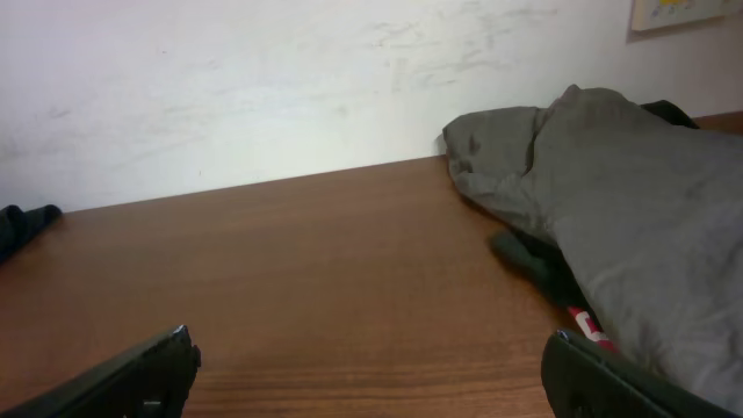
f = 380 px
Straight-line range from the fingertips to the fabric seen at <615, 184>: 361mm.
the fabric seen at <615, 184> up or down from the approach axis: Down.
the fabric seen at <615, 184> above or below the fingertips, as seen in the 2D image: Above.
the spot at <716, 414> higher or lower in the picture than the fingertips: Lower.
